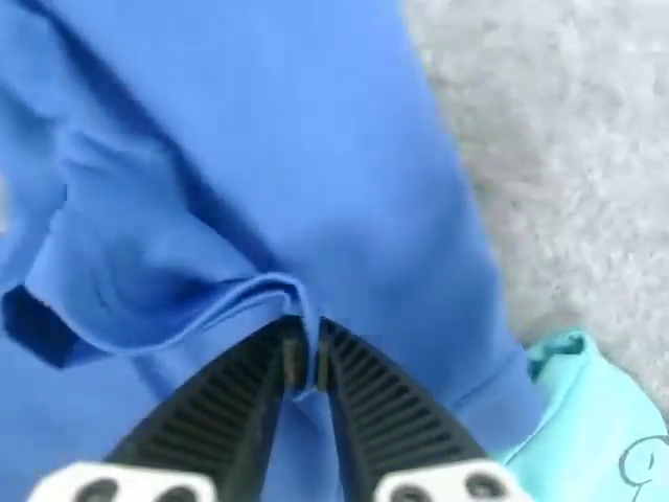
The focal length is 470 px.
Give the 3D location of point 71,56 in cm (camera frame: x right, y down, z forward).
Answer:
(-7.4, -5.3, 12.9)

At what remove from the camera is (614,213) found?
0.684ft

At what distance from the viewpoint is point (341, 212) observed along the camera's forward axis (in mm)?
149

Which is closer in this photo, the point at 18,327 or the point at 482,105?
the point at 18,327

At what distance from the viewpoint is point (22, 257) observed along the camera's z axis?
13.2 cm

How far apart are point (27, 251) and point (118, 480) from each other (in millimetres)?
89

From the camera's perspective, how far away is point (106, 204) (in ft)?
0.435

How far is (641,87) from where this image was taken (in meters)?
0.199

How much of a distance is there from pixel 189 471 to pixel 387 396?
41 millimetres

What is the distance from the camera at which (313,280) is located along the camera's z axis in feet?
0.498

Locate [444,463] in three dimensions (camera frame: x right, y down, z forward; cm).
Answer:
(1.7, 3.6, 8.1)

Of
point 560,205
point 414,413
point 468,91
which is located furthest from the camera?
point 560,205

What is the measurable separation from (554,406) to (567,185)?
0.089 meters

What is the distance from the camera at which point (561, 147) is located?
0.192 m

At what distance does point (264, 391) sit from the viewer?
9.9 cm

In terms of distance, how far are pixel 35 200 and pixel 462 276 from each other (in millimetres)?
130

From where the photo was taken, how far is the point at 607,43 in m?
0.190

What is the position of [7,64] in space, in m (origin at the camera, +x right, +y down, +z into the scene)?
(-0.088, -0.049, 0.123)

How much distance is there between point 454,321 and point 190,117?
0.105 meters

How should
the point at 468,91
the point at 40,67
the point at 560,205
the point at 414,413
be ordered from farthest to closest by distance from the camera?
the point at 560,205, the point at 468,91, the point at 40,67, the point at 414,413

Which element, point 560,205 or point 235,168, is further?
point 560,205

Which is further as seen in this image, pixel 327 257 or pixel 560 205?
pixel 560 205

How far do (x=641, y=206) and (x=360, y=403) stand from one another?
18.1 cm
